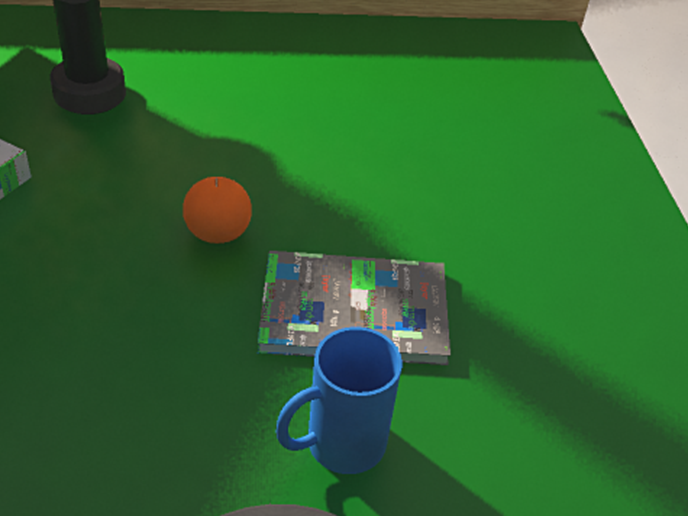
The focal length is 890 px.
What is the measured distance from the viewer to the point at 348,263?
0.94 metres

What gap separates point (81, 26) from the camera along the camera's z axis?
41.08 inches

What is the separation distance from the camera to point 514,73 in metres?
1.26

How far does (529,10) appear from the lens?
4.470ft

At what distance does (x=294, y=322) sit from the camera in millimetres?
873

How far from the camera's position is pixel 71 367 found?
83.5cm

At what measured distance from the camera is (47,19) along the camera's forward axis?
1258 millimetres
